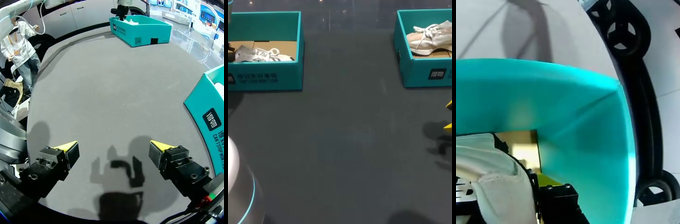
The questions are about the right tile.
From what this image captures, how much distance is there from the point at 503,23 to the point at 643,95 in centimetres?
215.1

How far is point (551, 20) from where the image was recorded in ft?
0.942

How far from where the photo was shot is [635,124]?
1.940 meters

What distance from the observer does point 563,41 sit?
0.922 ft

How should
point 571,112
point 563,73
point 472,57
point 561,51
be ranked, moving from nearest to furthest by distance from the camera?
point 563,73 < point 571,112 < point 472,57 < point 561,51

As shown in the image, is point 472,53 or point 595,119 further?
point 472,53

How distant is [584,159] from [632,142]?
0.143ft

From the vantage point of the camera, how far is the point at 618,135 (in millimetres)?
77

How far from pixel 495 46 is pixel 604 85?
205 millimetres

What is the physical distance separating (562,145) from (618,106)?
0.241ft

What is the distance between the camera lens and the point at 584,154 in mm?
102

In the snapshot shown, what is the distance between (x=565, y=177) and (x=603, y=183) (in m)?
0.052

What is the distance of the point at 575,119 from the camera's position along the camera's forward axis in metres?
0.110

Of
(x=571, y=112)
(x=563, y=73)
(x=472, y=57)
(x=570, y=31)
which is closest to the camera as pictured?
(x=563, y=73)

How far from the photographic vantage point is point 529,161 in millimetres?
163

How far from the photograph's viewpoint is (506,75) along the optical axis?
41 millimetres

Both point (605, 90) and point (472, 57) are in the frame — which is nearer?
point (605, 90)

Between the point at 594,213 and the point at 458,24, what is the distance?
0.353 metres

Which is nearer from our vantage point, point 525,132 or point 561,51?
point 525,132

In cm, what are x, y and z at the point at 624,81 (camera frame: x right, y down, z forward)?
(99.2, -52.6, 206.2)

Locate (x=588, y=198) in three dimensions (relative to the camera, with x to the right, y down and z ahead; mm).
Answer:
(22, 70, 93)

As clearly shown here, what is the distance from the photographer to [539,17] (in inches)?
10.53

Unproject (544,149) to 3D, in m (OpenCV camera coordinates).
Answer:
(-0.029, 0.048, 0.160)
